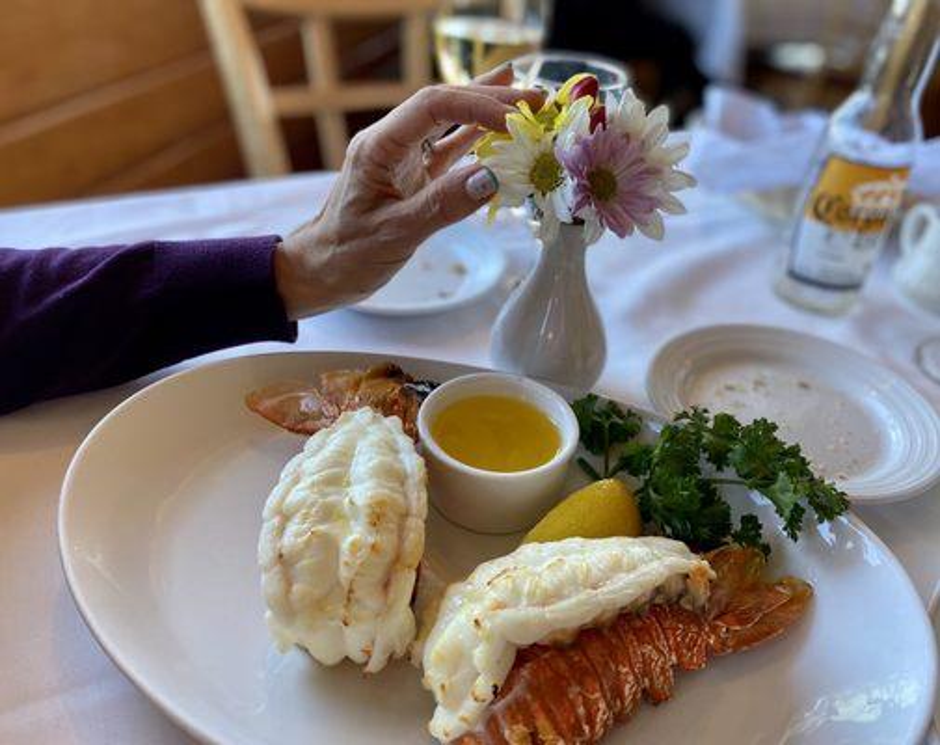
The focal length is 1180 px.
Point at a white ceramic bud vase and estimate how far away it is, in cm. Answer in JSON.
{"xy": [553, 319], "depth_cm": 60.0}
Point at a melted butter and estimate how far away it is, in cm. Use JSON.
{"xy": [496, 433], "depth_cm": 57.3}
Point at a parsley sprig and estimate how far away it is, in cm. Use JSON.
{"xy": [704, 472], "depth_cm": 56.0}
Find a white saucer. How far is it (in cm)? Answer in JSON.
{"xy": [443, 274], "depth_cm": 72.4}
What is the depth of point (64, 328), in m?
0.57
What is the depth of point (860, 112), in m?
0.72
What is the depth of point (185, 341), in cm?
58.9
